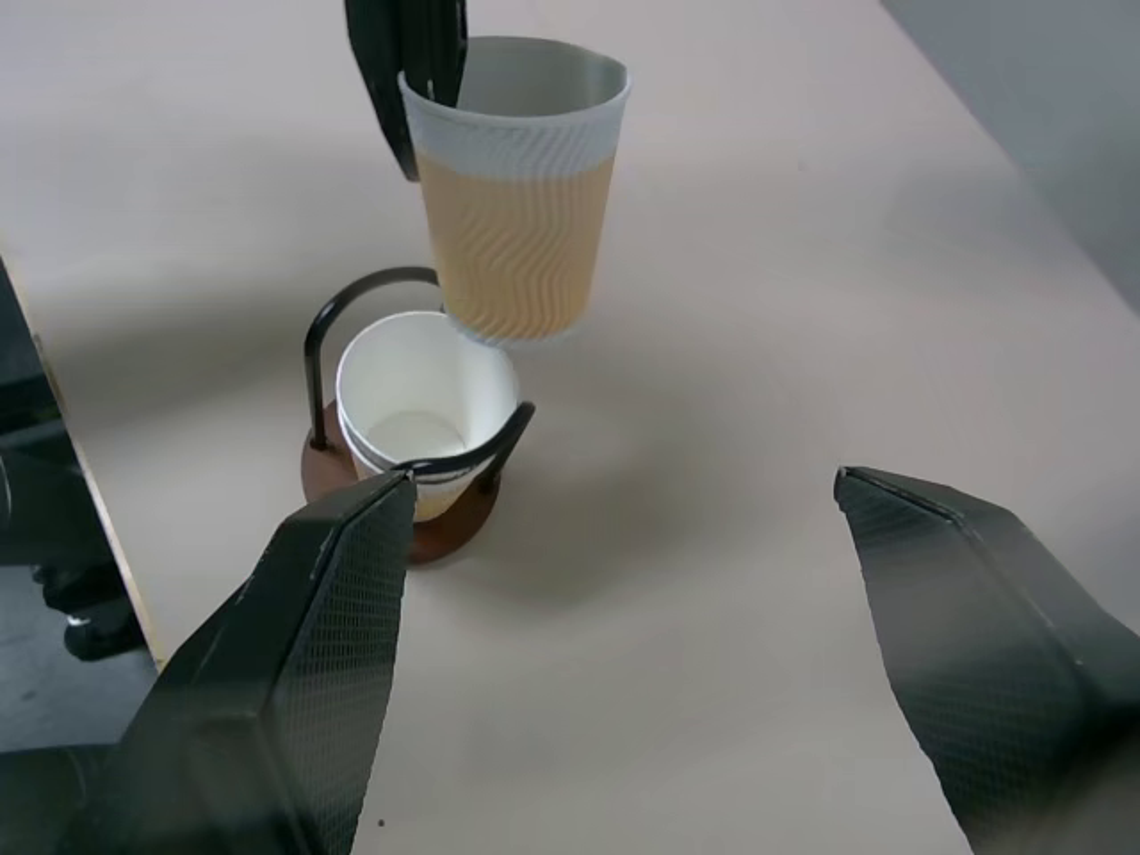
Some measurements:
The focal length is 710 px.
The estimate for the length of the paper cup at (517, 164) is 4 inches.
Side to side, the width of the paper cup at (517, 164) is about 2 inches.
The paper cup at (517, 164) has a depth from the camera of 8 inches.
